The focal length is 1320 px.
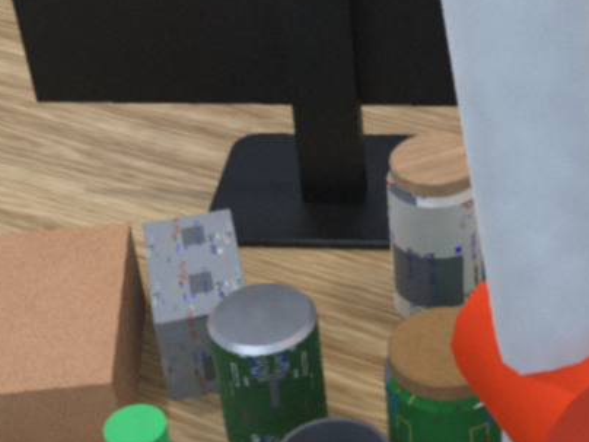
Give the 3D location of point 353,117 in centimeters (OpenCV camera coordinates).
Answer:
(4.9, -8.7, 110.0)

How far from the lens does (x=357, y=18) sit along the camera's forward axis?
1074 mm

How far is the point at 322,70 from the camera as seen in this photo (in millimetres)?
1078

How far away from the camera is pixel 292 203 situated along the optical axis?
1.162m

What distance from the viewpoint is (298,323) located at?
34.46 inches

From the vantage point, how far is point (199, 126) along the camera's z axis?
130.1 centimetres

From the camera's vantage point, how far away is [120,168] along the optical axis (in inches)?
49.28

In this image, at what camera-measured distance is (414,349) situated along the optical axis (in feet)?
2.648

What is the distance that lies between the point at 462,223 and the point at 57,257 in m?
0.307

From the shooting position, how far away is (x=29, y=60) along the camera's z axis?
1.151 m

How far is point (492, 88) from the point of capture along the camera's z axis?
0.546m

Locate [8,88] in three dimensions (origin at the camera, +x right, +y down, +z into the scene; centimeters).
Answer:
(-29.7, -13.8, 139.6)

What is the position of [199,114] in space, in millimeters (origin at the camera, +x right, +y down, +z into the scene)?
(-94, -106, 1319)
